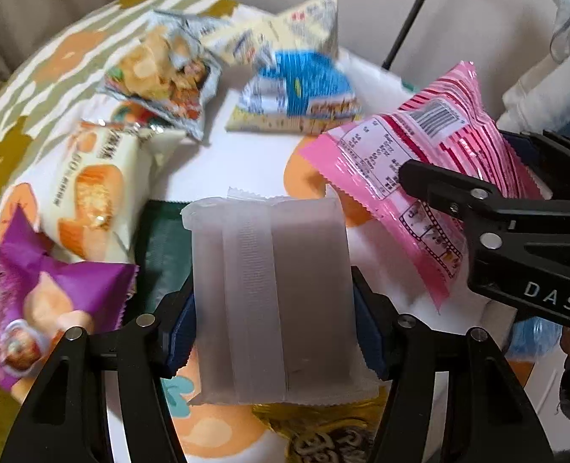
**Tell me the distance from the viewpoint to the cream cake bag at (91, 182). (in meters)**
0.127 meters

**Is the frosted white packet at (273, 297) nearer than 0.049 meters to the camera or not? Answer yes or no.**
no

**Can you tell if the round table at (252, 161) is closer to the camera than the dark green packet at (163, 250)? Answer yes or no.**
no

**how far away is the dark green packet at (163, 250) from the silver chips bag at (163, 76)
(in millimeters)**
125 millimeters

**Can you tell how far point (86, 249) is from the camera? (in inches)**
4.8 inches

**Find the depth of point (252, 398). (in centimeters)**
8.6 centimeters

